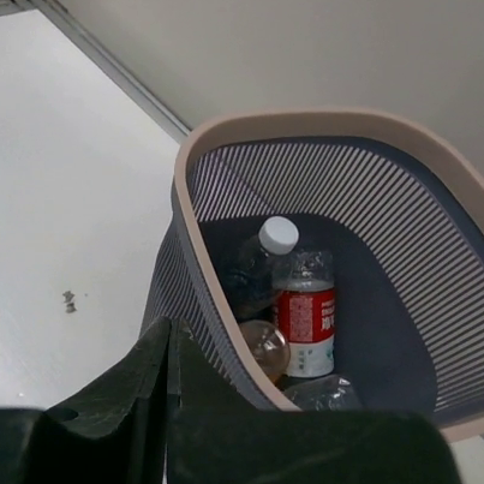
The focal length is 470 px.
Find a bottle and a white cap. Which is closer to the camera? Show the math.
Bottle: at (246, 272), depth ≈ 43.6 cm
White cap: at (279, 234), depth ≈ 39.4 cm
Comparison: 39.4 < 43.6
Closer to the camera: white cap
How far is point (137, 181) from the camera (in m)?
0.699
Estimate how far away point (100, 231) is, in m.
0.632
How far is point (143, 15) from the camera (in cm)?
77.0
